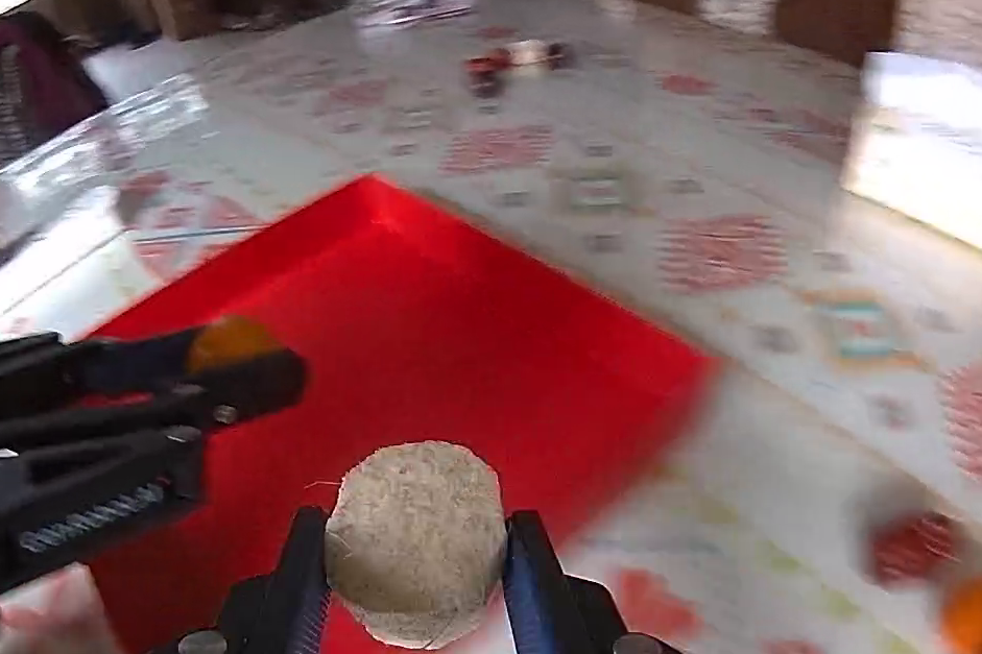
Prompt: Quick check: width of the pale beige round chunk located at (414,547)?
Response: 31mm.

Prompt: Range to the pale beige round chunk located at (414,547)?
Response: 102mm.

